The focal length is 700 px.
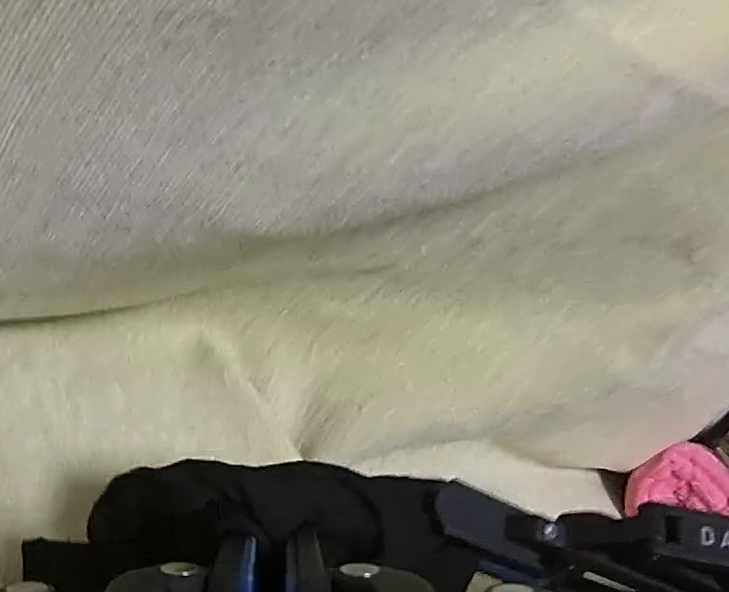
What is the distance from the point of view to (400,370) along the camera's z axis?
28.5cm

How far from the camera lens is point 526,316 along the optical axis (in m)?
0.29

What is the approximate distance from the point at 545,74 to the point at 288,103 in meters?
0.06

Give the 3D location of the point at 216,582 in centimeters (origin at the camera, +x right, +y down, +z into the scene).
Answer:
(-2.2, 4.4, 10.1)

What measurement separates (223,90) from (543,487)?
388 mm

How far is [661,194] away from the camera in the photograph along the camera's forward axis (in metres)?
0.25

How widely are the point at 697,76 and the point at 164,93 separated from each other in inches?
5.71

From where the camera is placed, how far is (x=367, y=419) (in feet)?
0.95

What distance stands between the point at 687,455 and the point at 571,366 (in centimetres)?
32.3

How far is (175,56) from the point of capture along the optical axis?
0.13 meters

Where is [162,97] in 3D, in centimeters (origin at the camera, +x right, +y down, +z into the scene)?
(-3.9, -4.1, 13.4)

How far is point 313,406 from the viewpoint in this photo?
0.28 metres

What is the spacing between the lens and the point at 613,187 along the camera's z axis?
0.787ft

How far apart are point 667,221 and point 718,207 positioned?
27mm

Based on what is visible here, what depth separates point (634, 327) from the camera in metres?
0.31

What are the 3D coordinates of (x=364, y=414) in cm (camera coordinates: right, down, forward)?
(0.0, 4.8, 28.8)

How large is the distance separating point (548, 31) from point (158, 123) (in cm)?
9.0

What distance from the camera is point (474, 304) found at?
0.28m
